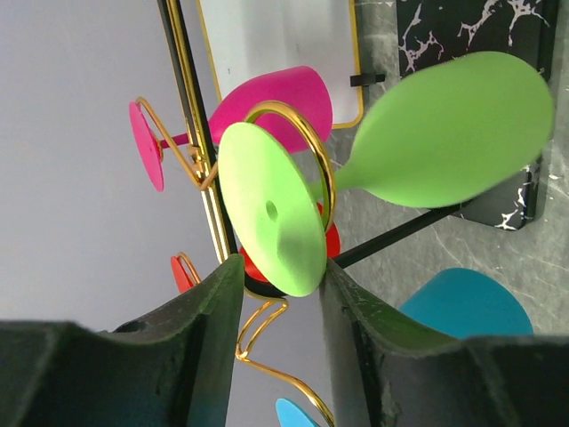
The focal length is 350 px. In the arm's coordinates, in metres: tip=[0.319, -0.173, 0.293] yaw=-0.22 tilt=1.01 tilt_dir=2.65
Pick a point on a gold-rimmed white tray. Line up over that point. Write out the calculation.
Gold-rimmed white tray: pixel (255, 37)
Where the gripper would land: (286, 259)
Gap right in the picture ≈ -0.351 m
Gap up in the picture ≈ 0.022 m
Picture right, in the arm's axes = (cos(yaw), sin(yaw)) = (cos(-0.22), sin(-0.22)) = (0.976, -0.218)
Picture up, in the arm's axes = (-sin(yaw), cos(yaw)) = (0.218, 0.976)
Move = gap right × picture right + gap up × picture up = -0.351 × (0.976, -0.218) + 0.022 × (0.218, 0.976) = (-0.338, 0.098) m
New position = tip + move = (0.319, -0.173) + (-0.338, 0.098) = (-0.019, -0.075) m
Distance to move = √((-0.338)² + 0.098²) = 0.352 m
Lined up already (within 0.02 m)? 0.352 ≥ 0.02, so no
